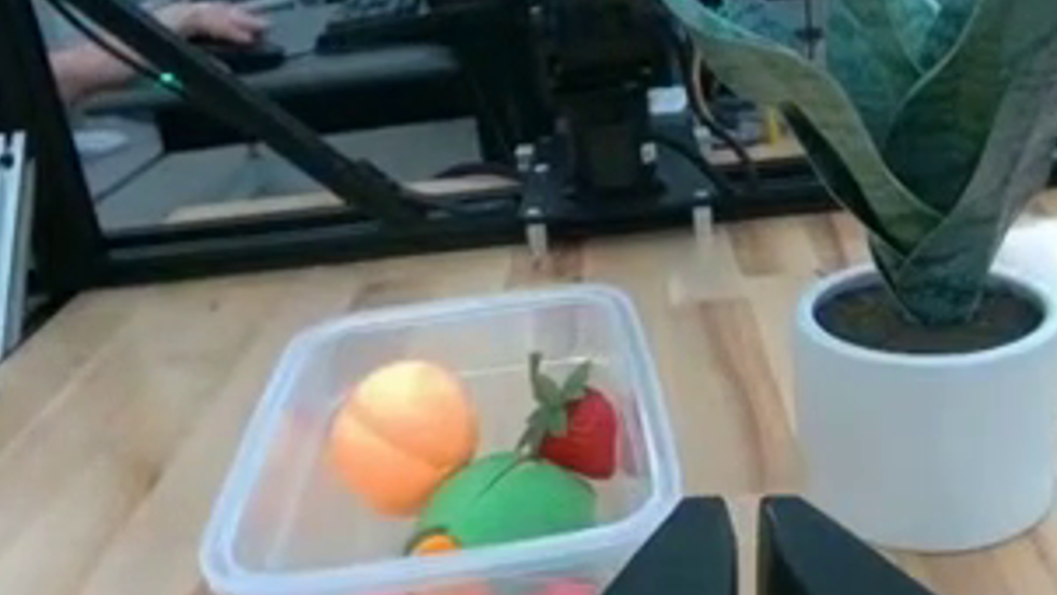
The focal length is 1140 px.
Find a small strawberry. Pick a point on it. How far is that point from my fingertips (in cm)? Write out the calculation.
Where the fingertips would meet: at (765, 542), depth ≈ 10.9 cm
Small strawberry: at (568, 439), depth ≈ 39.8 cm
Ahead = object depth - fingertip depth = 39.8 - 10.9 = 28.9 cm
Right of the fingertips ≈ -4.1 cm
Down from the fingertips ≈ 1.3 cm
Total distance = √(ahead² + right² + down²) = √(28.9² + (-4.1)² + 1.3²) = 29.2 cm
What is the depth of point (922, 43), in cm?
34.3
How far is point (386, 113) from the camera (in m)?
1.084
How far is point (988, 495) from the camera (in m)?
0.393
